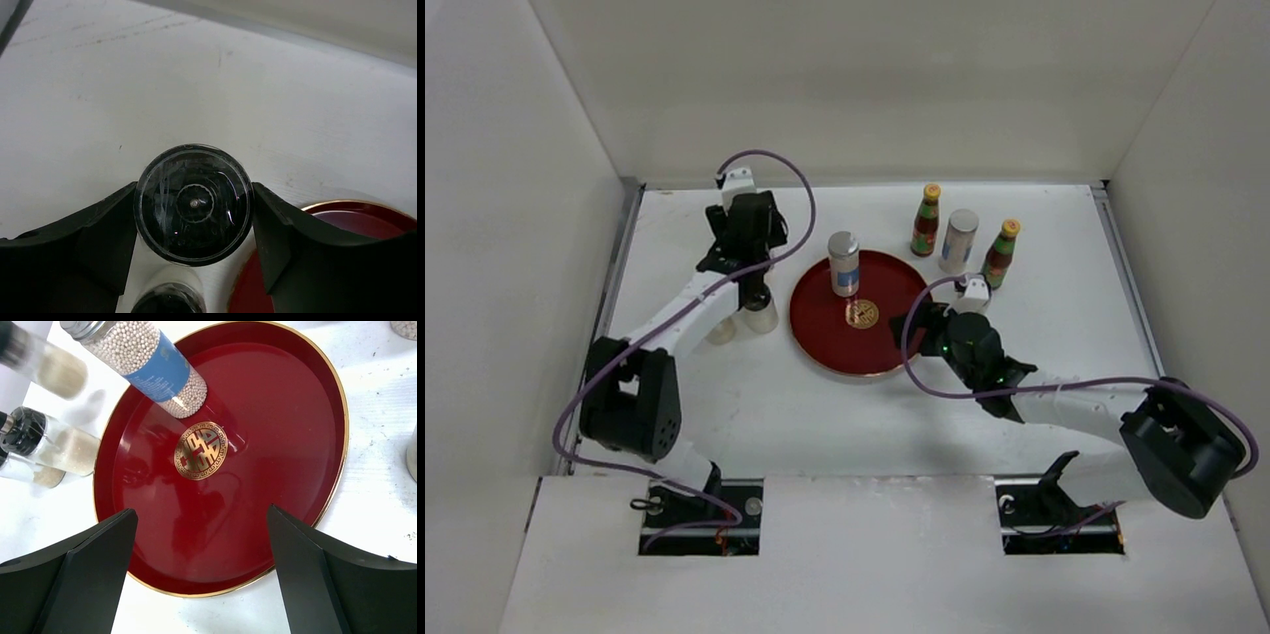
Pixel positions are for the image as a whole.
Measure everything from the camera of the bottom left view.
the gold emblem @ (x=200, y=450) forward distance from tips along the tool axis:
13 centimetres.
